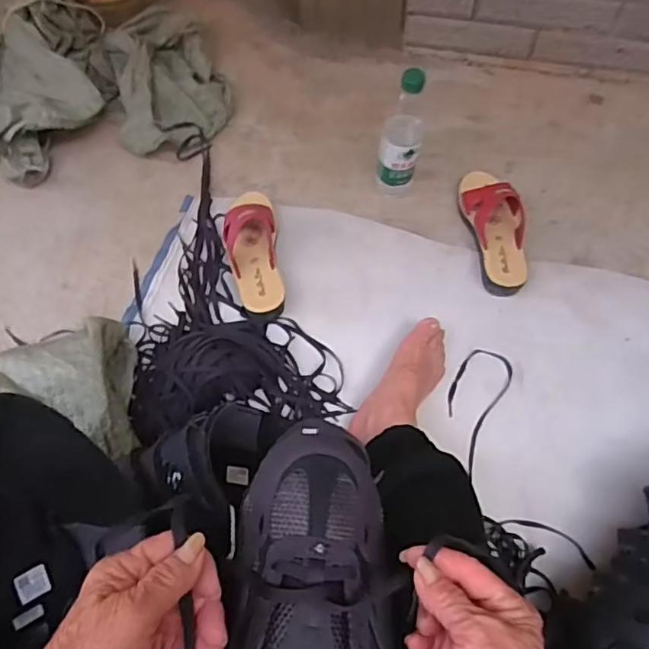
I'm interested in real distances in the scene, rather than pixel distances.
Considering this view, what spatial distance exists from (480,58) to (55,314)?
3.036ft

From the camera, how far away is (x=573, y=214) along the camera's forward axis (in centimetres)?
99.4

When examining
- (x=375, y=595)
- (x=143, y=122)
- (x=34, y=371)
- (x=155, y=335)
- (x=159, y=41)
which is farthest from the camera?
(x=159, y=41)

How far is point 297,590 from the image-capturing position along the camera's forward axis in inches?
13.89

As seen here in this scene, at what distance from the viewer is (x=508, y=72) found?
3.828 ft

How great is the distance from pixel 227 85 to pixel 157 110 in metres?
0.152

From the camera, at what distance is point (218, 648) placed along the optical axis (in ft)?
1.049

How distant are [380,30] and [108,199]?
624 mm

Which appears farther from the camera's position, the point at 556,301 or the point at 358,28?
the point at 358,28

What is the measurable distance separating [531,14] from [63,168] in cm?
89.6

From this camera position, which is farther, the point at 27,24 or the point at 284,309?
the point at 27,24

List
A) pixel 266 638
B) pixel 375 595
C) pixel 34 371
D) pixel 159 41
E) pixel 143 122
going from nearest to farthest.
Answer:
pixel 266 638, pixel 375 595, pixel 34 371, pixel 143 122, pixel 159 41

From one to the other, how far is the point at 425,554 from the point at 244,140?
2.806ft

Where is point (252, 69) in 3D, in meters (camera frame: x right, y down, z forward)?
(-0.140, -0.499, 1.141)

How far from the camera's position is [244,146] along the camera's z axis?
40.60 inches

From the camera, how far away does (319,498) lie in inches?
14.99

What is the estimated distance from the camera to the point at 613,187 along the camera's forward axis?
1029mm

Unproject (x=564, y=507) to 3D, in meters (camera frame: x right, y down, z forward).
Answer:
(0.317, 0.242, 0.756)

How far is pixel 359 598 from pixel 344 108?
3.051ft

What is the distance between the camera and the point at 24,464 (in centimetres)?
47.6

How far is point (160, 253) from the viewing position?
3.070ft

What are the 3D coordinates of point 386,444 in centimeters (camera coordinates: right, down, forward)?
(7.0, 13.6, 65.3)

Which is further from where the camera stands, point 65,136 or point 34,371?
point 65,136
